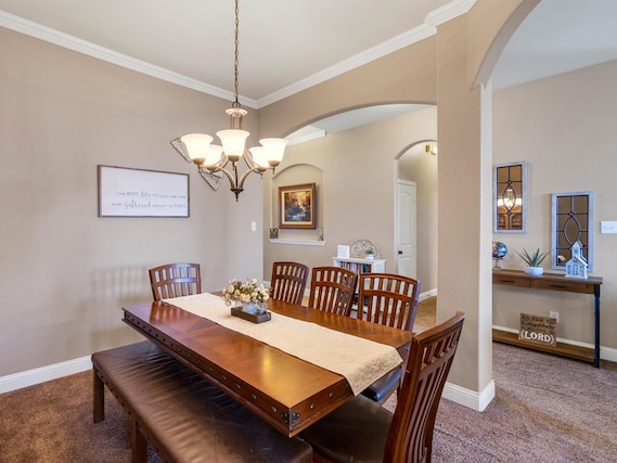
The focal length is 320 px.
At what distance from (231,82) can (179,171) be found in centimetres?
113

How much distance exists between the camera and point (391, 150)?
4876 millimetres

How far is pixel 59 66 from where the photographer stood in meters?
2.62

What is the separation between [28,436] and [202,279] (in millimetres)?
1887

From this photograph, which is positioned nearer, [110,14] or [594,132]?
[110,14]

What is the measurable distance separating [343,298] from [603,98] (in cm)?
330

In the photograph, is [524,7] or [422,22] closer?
[524,7]

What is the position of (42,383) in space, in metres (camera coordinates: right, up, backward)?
(-2.17, -1.24, -2.54)

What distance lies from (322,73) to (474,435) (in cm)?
328

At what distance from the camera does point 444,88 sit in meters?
2.50

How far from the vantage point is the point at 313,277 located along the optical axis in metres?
2.50

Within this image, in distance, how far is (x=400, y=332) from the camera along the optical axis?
71.9 inches

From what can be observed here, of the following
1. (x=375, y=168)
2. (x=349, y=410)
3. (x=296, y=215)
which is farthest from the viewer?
(x=296, y=215)

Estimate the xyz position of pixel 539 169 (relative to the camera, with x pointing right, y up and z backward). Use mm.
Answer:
(2518, 676, -3658)

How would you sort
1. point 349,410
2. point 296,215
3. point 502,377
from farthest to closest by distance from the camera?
point 296,215, point 502,377, point 349,410

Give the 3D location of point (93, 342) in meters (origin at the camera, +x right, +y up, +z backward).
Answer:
(-1.96, -1.01, -2.85)

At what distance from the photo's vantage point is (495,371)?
299cm

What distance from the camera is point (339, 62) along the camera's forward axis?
313 cm

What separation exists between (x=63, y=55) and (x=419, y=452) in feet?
12.1

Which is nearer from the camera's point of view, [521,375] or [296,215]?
[521,375]

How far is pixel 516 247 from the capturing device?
3854mm

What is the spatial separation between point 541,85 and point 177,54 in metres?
3.77

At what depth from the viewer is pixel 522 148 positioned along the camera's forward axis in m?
3.76
